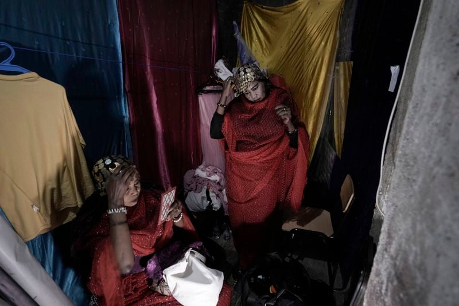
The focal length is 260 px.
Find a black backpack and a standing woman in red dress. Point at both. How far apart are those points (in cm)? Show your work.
Black backpack: pixel (275, 283), depth: about 155.0 cm
Standing woman in red dress: pixel (259, 158), depth: about 179.9 cm
Gap in the image plane: about 74.4 cm
Depth gap = 179.9 - 155.0 = 24.9 cm
Total distance = sqrt(gap in the image plane^2 + depth gap^2) = sqrt(74.4^2 + 24.9^2) = 78.5 cm
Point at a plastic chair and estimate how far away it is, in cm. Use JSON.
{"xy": [319, 229], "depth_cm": 184.2}
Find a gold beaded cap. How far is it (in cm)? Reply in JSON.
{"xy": [107, 169], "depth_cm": 133.7}
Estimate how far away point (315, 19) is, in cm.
253.5
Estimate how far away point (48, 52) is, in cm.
135.6
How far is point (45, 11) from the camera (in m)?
1.36
